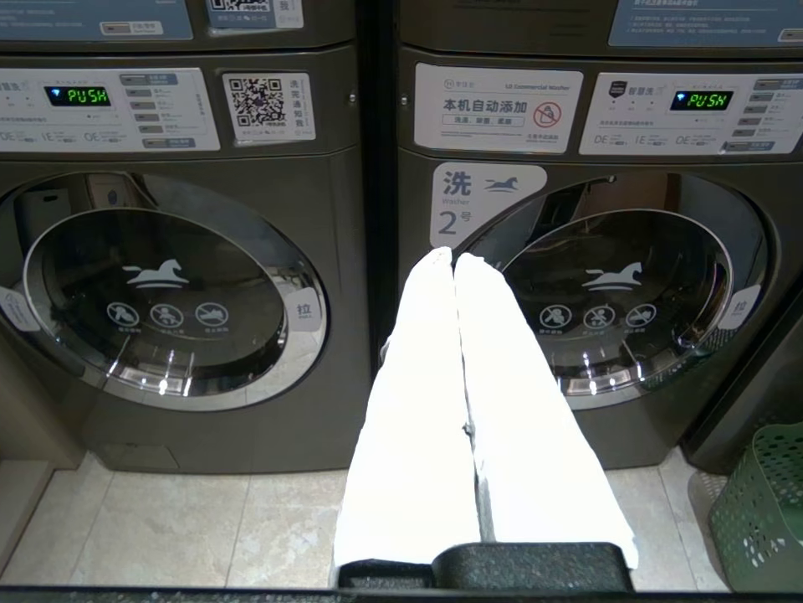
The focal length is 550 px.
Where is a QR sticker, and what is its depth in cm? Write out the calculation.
Location: (270, 103)
Edge pixels: (230, 107), (311, 106)
Size in pixels = sqrt((311 - 230)^2 + (107 - 106)^2) = 81 px
Actual size: about 9.7 cm
Depth = focal length * actual size / size in pixels = 550 * 9.7 / 81 = 65.9 cm
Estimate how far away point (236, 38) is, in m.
0.61
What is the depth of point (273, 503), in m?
1.29
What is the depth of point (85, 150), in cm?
69.0
